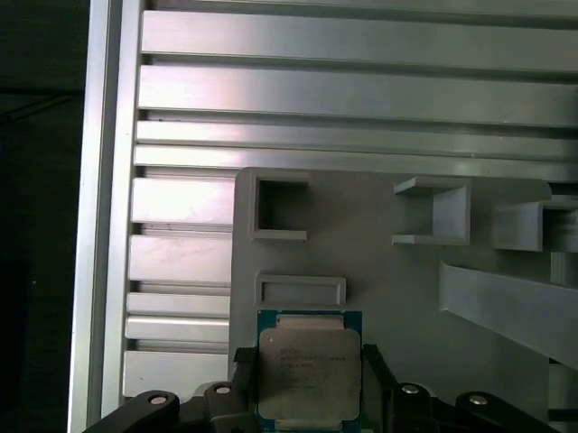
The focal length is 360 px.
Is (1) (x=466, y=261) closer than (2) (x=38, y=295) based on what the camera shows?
Yes

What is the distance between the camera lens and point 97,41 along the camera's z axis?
0.820 feet

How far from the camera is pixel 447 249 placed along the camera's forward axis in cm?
24.3

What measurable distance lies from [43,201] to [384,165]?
1173mm

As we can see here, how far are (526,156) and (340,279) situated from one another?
162mm

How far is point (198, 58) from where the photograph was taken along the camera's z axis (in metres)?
0.253

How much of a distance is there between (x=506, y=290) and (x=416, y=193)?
83 mm

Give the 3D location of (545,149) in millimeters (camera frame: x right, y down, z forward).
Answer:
(184, -51, 253)

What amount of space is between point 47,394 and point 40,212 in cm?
55.3

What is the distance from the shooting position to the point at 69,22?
3.684 ft

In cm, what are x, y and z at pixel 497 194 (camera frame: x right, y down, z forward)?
(14.4, -1.8, 24.5)

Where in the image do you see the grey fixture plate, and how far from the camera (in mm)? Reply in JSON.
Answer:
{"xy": [379, 299], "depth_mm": 241}

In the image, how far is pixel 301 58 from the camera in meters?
0.252

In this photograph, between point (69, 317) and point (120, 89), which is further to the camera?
point (69, 317)

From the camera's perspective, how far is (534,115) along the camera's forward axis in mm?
253

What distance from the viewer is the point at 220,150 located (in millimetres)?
250

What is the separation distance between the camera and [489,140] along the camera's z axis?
252 mm
